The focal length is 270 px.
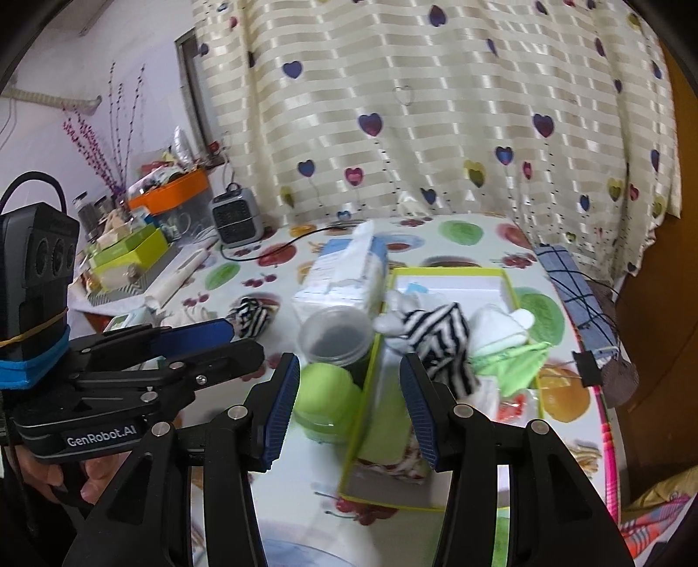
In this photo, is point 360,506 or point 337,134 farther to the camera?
point 337,134

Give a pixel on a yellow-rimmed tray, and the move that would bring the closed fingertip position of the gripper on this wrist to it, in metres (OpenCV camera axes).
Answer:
(480,288), offset (0.177, -0.043, 0.200)

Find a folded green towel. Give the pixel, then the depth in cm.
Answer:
[384,435], 17.8 cm

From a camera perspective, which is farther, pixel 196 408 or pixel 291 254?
pixel 291 254

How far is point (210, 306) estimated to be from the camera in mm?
426

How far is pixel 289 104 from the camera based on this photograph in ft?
1.747

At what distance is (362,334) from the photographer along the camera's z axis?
0.774 feet

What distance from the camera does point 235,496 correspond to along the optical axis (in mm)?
45

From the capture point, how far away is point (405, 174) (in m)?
0.631

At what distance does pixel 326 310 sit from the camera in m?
0.267

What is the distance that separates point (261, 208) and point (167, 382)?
68.4 centimetres

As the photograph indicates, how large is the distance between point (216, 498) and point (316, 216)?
28.15 inches

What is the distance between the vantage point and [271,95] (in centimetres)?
52.0

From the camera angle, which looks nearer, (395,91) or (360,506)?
(360,506)

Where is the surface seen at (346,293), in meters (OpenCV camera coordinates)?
(-0.001, 0.001, 0.276)

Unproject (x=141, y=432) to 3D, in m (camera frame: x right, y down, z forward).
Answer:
(-0.078, 0.053, 0.069)

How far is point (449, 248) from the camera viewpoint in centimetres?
43.0

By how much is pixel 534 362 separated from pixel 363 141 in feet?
2.048

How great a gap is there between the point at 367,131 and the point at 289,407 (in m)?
0.677

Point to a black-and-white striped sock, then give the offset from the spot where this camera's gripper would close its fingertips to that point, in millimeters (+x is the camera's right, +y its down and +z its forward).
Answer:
(440, 339), offset (66, -3, 55)
